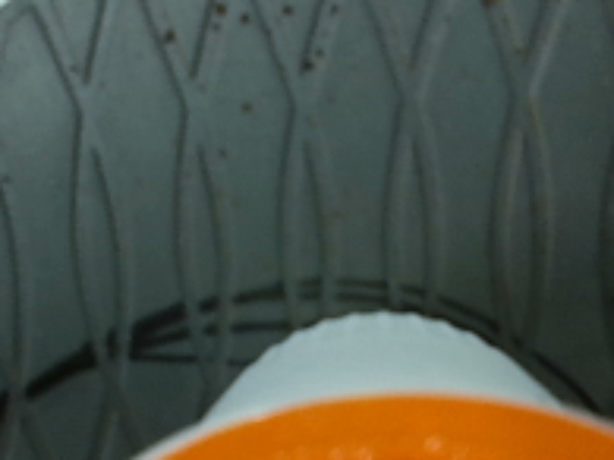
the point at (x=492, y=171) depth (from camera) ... 0.089 meters
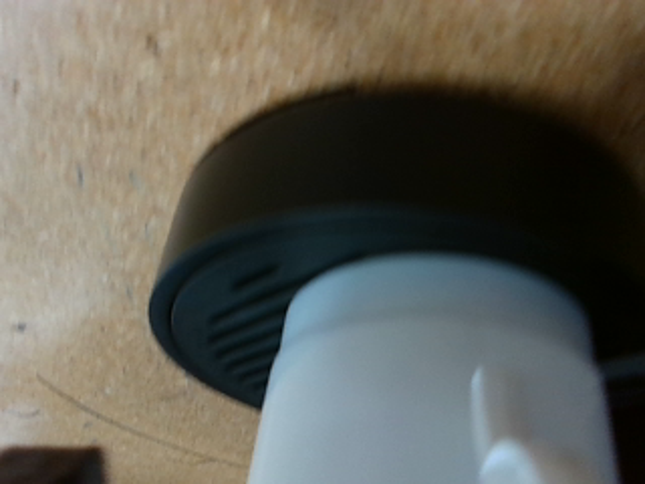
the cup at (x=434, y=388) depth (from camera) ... 0.096 meters
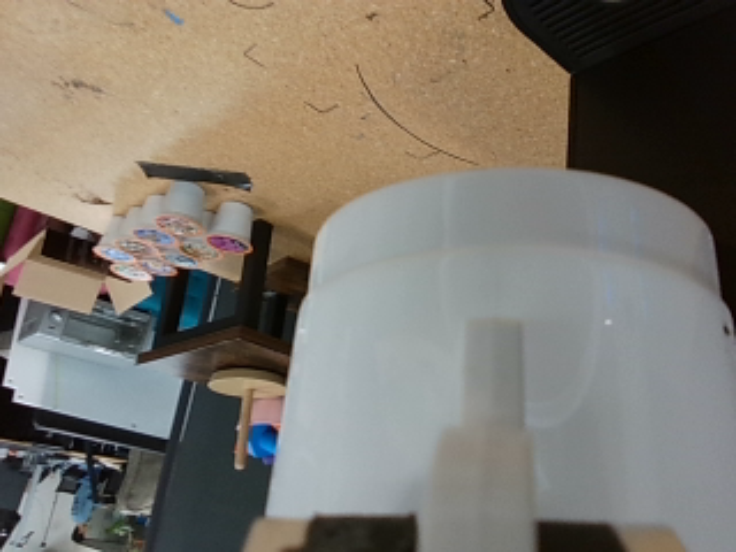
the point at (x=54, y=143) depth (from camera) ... 0.682 meters
